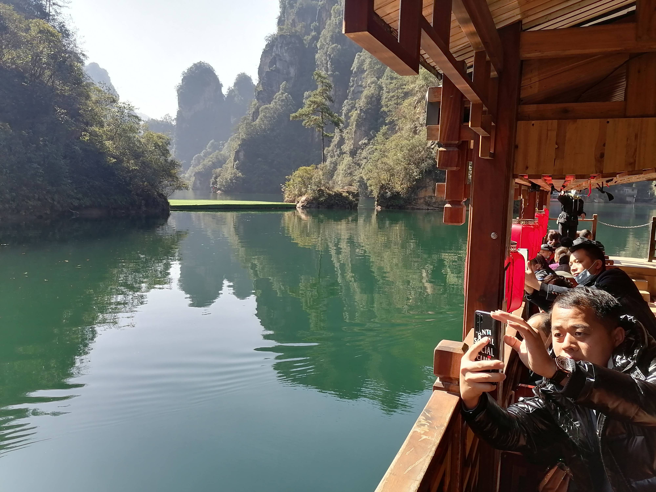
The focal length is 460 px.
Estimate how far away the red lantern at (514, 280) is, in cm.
236.9
